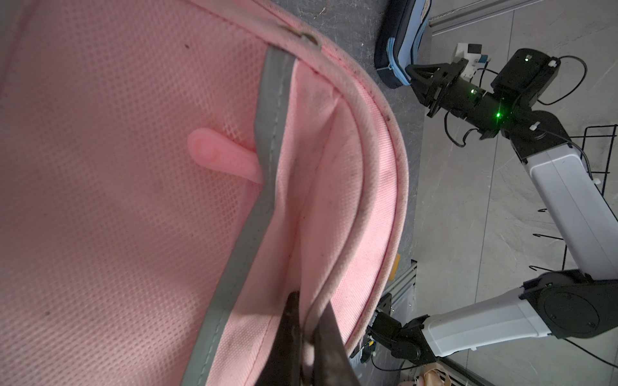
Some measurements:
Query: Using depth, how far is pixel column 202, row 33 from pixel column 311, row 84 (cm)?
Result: 3.3 cm
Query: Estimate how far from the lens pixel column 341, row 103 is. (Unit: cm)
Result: 6.5 cm
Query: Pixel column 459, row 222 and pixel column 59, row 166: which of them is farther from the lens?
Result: Pixel column 459, row 222
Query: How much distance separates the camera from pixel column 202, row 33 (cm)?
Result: 6.0 cm
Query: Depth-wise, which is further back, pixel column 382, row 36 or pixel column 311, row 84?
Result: Pixel column 382, row 36
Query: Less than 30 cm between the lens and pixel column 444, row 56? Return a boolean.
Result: False
